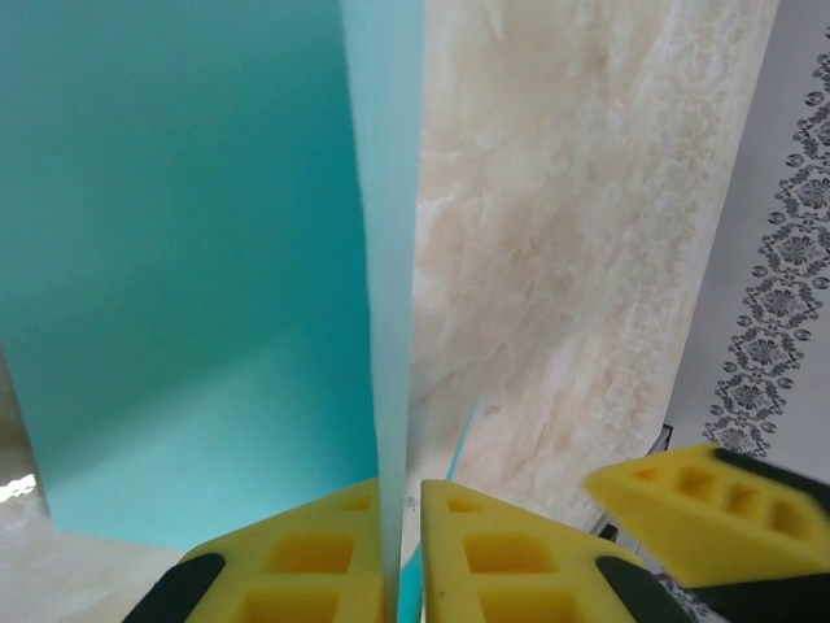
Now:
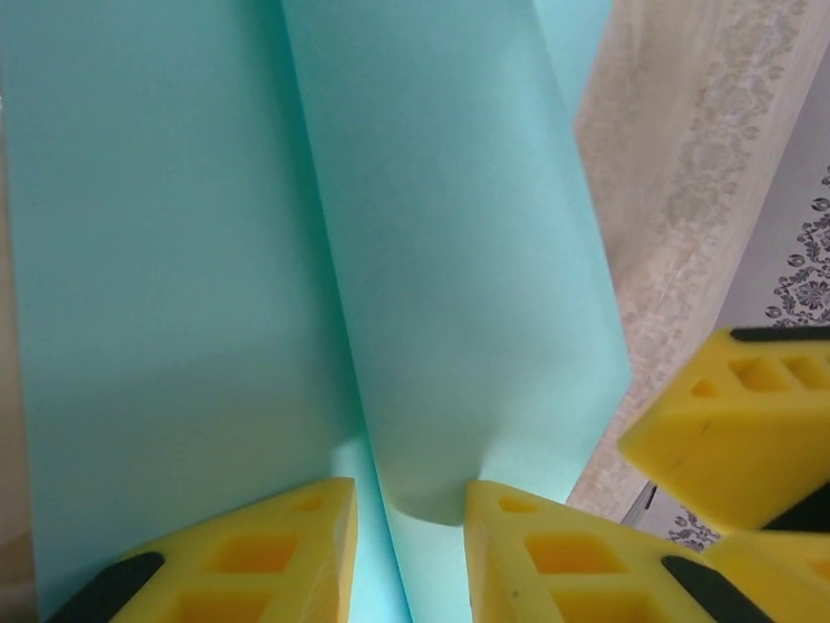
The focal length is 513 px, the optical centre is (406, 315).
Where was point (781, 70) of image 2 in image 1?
[713, 33]
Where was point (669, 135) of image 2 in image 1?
[569, 101]
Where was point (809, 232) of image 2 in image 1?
[786, 189]
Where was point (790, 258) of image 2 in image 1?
[770, 217]
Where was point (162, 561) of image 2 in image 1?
on the gripper
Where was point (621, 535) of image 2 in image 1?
on the gripper
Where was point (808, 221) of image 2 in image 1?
[783, 178]
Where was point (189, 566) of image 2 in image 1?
on the gripper
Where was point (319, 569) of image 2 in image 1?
on the gripper
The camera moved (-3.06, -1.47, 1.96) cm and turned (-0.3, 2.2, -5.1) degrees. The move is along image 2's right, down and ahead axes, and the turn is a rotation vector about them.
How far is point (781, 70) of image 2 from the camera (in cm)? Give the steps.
In image 1: (713, 33)
Lens distortion: small
Corrected for the turn = (713, 33) rotated by (0.3, -2.2, 5.1) degrees = (711, 63)
Shift in x = 711 - 781 = -70 px
Pixels from centre = 711 - 406 = 305 px
Depth = (focal length * move right - pixels from centre * move ahead) / shift = (513 * (-3.06) - 305 * 1.96) / (-70) = (-1569.78 - 597.8) / (-70) = -2167.58 / (-70) = 31.0 cm
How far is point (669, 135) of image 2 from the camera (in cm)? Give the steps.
In image 1: (569, 101)
Lens distortion: small
Corrected for the turn = (569, 101) rotated by (0.3, -2.2, 5.1) degrees = (566, 115)
Shift in x = 566 - 669 = -103 px
Pixels from centre = 566 - 406 = 160 px
Depth = (focal length * move right - pixels from centre * move ahead) / shift = (513 * (-3.06) - 160 * 1.96) / (-103) = (-1569.78 - 313.6) / (-103) = -1883.38 / (-103) = 18.3 cm
